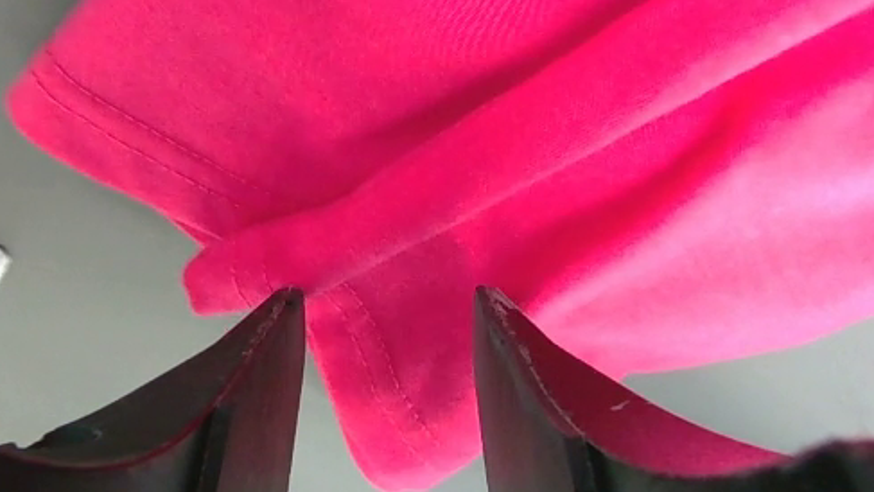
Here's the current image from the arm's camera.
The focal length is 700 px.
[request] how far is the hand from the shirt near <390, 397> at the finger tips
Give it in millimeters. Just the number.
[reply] 31
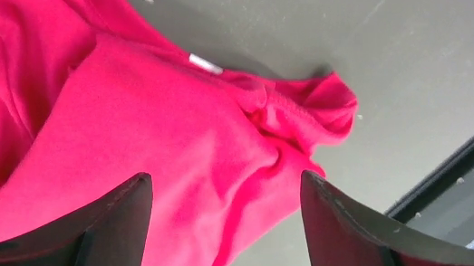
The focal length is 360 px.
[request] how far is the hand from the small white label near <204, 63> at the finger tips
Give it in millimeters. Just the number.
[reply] 89
